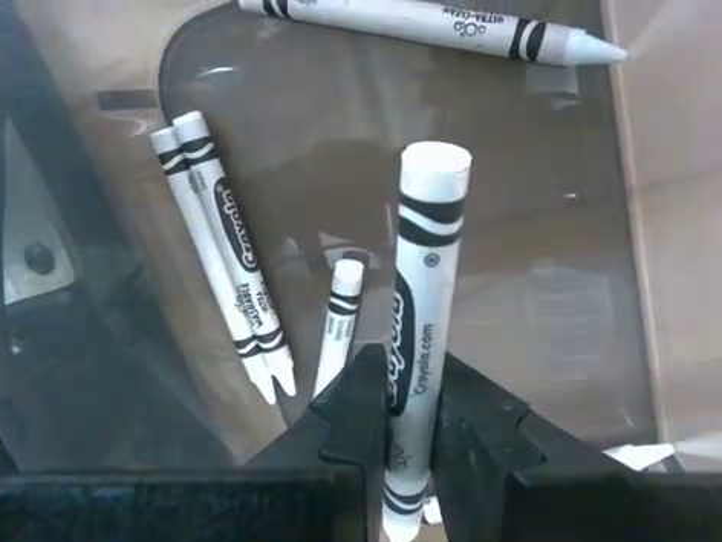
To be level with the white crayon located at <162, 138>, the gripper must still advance 0.048 m.
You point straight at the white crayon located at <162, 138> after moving 0.066 m left and 0.045 m up.
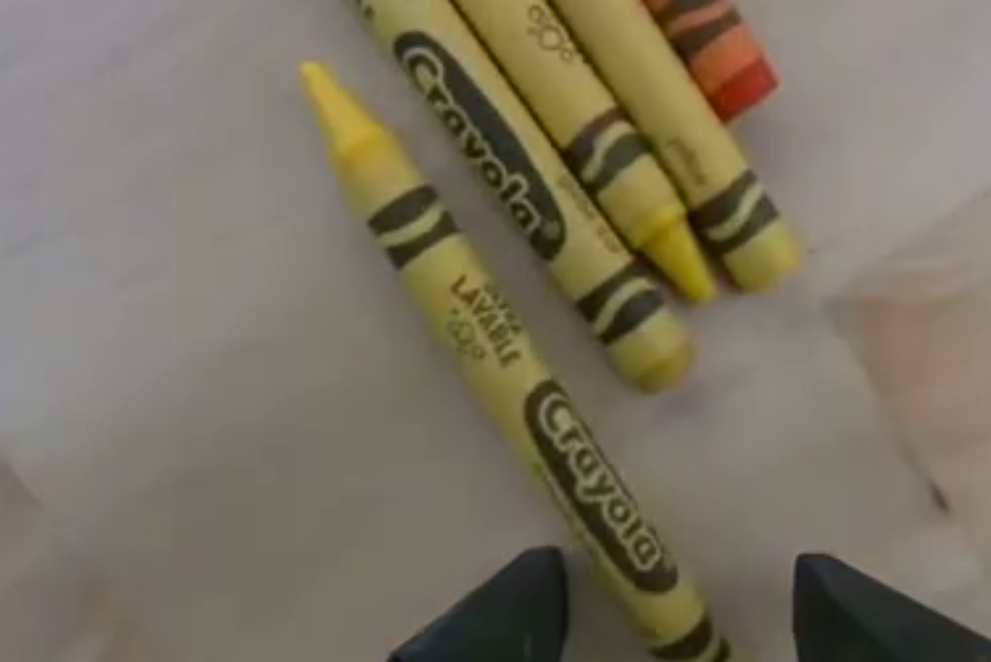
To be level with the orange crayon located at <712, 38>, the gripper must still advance 0.007 m.
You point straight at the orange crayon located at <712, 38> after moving 0.002 m right and 0.065 m up.
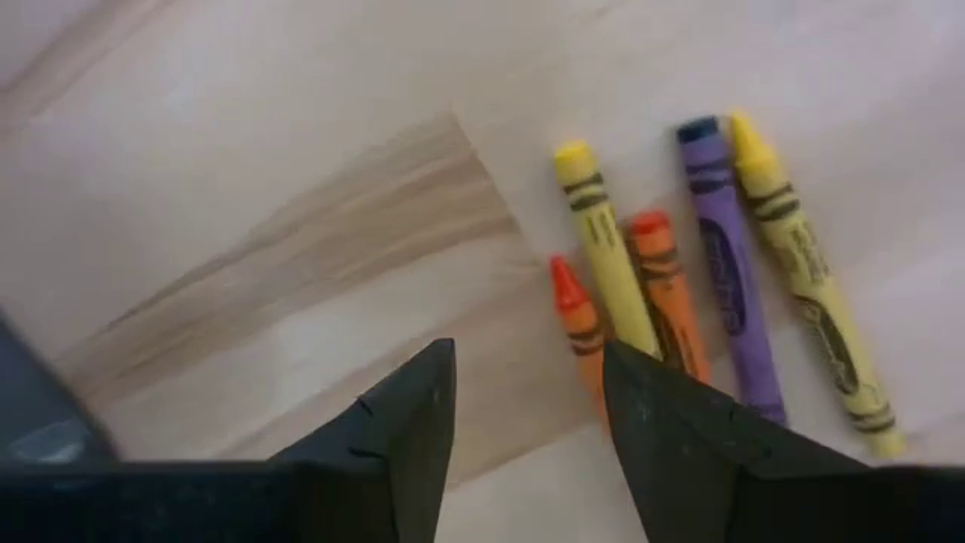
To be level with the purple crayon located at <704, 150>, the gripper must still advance 0.009 m.
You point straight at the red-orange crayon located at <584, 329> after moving 0.013 m right and 0.004 m up.
